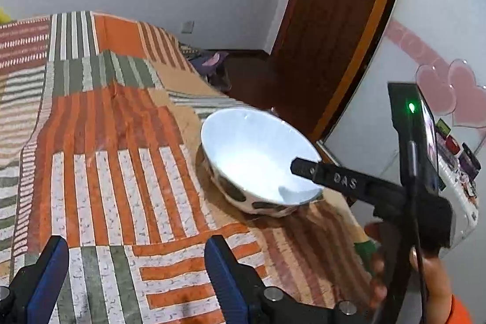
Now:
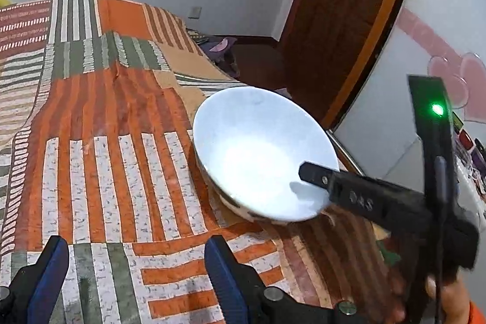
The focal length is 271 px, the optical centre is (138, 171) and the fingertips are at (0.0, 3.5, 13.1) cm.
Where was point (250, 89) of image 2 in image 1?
[243, 110]
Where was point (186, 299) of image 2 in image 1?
[179, 292]
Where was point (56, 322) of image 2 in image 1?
[65, 314]
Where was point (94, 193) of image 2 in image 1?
[97, 202]
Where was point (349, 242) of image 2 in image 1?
[328, 246]
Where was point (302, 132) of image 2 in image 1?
[291, 145]
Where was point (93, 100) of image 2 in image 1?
[93, 117]
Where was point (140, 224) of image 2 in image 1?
[139, 229]
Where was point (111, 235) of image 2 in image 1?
[113, 239]
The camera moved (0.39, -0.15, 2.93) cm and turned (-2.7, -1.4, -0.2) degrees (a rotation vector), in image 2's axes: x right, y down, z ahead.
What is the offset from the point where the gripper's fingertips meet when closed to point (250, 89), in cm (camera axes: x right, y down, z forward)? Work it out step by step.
In image 1: (243, 110)
Lens distortion: too large to triangulate
Estimated depth ≈ 26.0 cm
Right of the camera ≈ 11.8 cm
Down from the camera ≈ -8.7 cm
From the fingertips = (right, down, depth) − fingertips = (11.8, -8.7, 26.0) − (0.0, 3.5, 13.1) = (11.8, -12.2, 12.9) cm
Between the fingers? no
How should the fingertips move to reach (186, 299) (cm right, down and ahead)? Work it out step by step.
In image 1: (179, 292)
Lens distortion: large, but it has little effect on this depth
Without the rotation = (179, 292) rotated by (2.7, 1.4, 0.2) degrees = (185, 278)
Disparity in y = 278 − 299 = -21 px
Pixels from centre = 278 − 171 = 107 px
Depth = (focal length × move down − pixels from centre × move ahead) / disparity = (271 × (-0.15) − 107 × 2.93) / (-21) = (-40.65 − 313.51) / (-21) = -354.16 / (-21) = 16.9 cm
Right of the camera ≈ 3.3 cm
Down from the camera ≈ 8.8 cm
From the fingertips = (right, down, depth) − fingertips = (3.3, 8.8, 16.9) − (0.0, 3.5, 13.1) = (3.3, 5.3, 3.8) cm
Between the fingers? no
